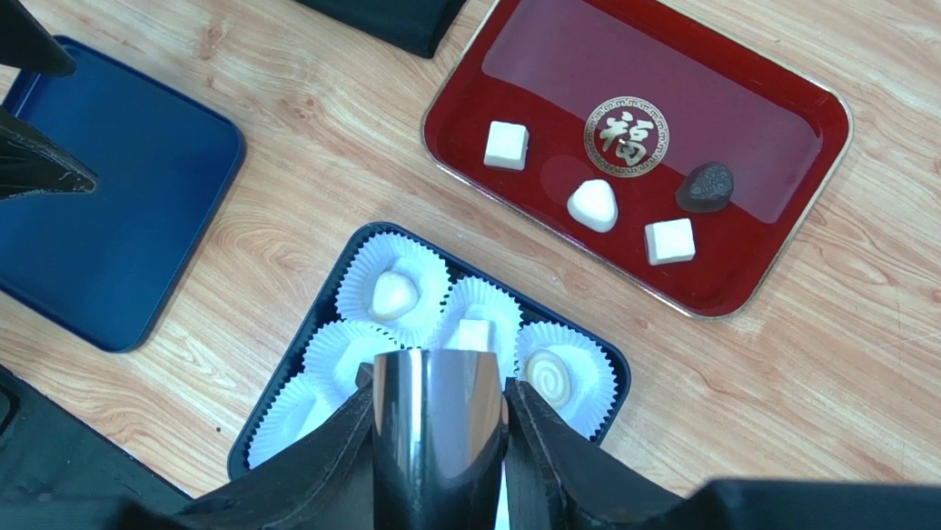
Would pushing the cream swirled round away from the cream heart send it rightward in this image?
=> Yes.
Does the cream swirled round sit sideways between the cream heart and the image's right edge?
=> Yes.
If the gripper moved left, as seen from its wrist camera, would that carry it toward the white chocolate cube seen at <506, 144>?
=> No.
If the photo were a map with north at the top, would the cream heart be north of the cream swirled round?
=> Yes.
